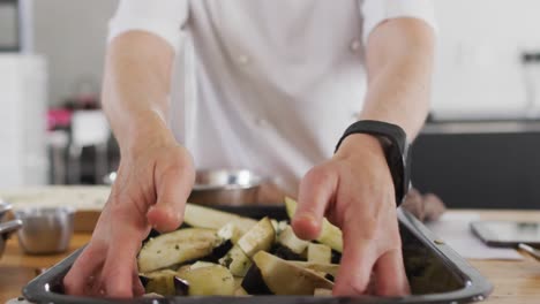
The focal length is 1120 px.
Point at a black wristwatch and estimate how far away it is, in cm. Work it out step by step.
Pixel: (391, 151)
Edge pixels: (367, 120), (410, 183)
Size in pixels = sqrt((410 - 367)^2 + (183 - 120)^2) = 76 px
Real size: about 6.3 cm
Depth = focal length * real size / size in pixels = 1120 * 6.3 / 76 = 92.8 cm
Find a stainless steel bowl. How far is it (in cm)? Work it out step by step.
Pixel: (225, 188)
Edge pixels: (193, 189), (260, 185)
Size in pixels = sqrt((260 - 193)^2 + (189 - 185)^2) = 67 px
Real size: about 8.8 cm
Depth = focal length * real size / size in pixels = 1120 * 8.8 / 67 = 147.1 cm
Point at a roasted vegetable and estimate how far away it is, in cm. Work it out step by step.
Pixel: (283, 276)
Edge pixels: (249, 271), (332, 286)
Size in pixels = sqrt((332 - 249)^2 + (286 - 271)^2) = 84 px
Real size: about 7.0 cm
Depth = focal length * real size / size in pixels = 1120 * 7.0 / 84 = 93.3 cm
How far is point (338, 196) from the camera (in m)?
0.86
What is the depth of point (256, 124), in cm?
172.5
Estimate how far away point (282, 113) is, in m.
1.72
